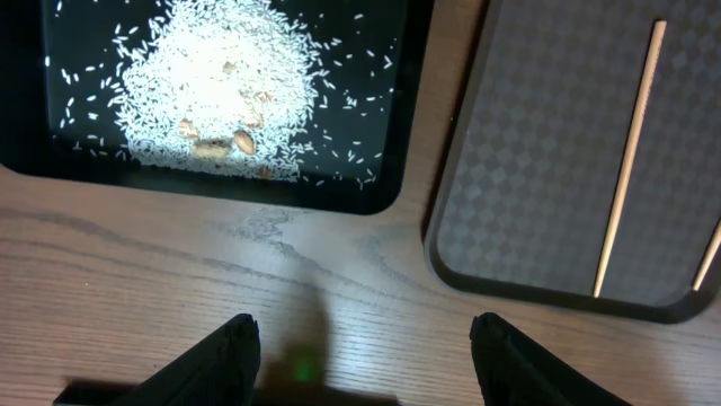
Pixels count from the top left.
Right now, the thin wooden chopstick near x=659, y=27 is 35.8cm from the gripper tips.
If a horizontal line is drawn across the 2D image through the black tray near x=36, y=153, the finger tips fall below it.
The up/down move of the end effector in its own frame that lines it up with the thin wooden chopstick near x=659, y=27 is 7.1cm up.
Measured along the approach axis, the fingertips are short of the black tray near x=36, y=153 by 17.2cm.
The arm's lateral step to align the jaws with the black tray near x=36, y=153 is 22.9cm left.
